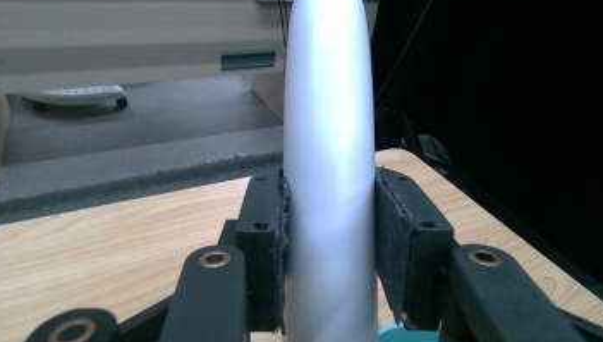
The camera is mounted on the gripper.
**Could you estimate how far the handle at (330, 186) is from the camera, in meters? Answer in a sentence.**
The depth is 0.093 metres.

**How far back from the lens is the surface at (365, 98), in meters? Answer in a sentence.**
I'd estimate 0.098 metres.

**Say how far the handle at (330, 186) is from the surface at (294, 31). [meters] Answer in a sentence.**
I'd say 0.043 metres.

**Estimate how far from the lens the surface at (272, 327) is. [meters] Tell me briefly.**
Approximately 0.078 metres.

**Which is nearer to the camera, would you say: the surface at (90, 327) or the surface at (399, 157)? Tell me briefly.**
The surface at (90, 327), I think.

